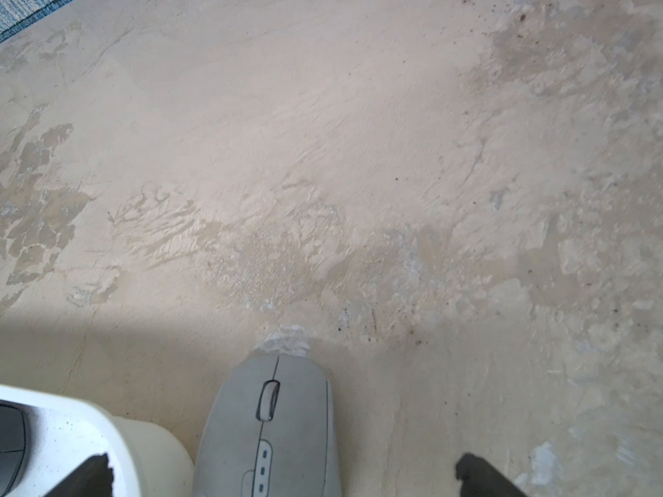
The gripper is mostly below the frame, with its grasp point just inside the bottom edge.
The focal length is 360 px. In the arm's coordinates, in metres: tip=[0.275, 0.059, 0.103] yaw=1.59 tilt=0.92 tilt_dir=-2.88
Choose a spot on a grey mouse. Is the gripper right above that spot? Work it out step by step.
Grey mouse: pixel (268, 457)
Going straight down, the gripper lands at: (333, 469)
Gap right in the image ≈ -0.025 m
Gap up in the image ≈ 0.003 m
Image right, in the arm's axes = (cos(yaw), sin(yaw)) = (cos(1.59), sin(1.59)) = (-0.019, 1.000)
Image up, in the arm's axes = (-sin(yaw), cos(yaw)) = (-1.000, -0.019)
Move = gap right · image right + gap up · image up = -0.025 · (-0.019, 1.000) + 0.003 · (-1.000, -0.019) = (-0.003, -0.025) m
Target = tip + move = (0.275, 0.059) + (-0.003, -0.025) = (0.272, 0.034) m
Length of the move = √((-0.003)² + (-0.025)²) = 0.025 m
Lined up (within 0.02 m)? 0.025 ≥ 0.02, so no
